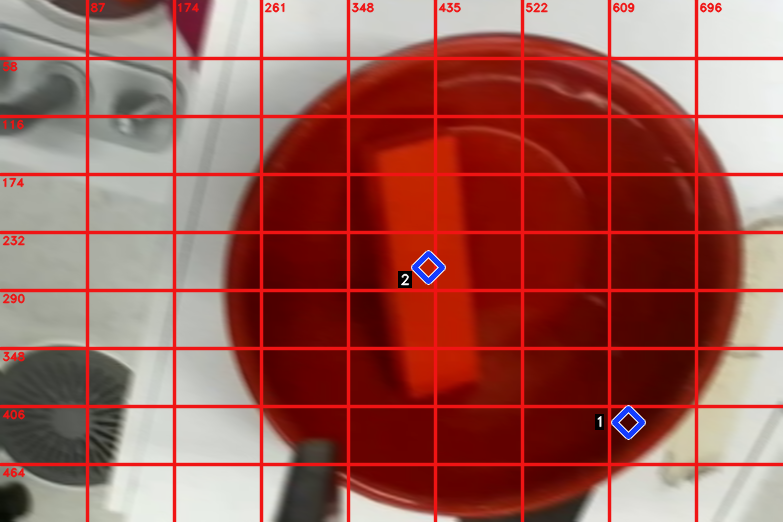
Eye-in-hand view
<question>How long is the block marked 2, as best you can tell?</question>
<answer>3.3 inches</answer>
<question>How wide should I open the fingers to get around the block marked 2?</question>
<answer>1.1 inches</answer>
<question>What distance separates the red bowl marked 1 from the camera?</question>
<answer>11.9 inches</answer>
